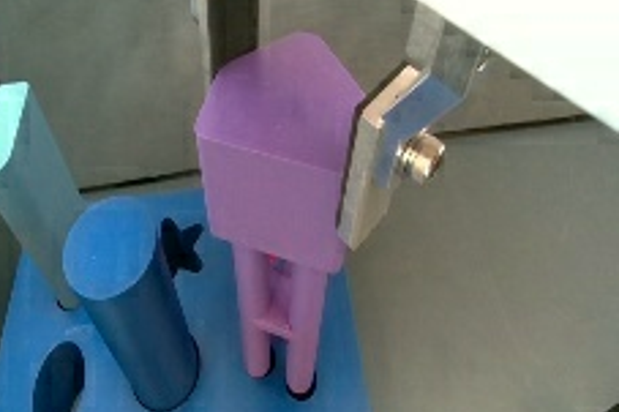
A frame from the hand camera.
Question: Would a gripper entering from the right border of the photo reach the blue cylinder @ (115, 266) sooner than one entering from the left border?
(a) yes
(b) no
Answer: b

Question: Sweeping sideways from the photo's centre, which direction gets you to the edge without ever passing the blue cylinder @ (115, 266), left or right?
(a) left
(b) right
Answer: b

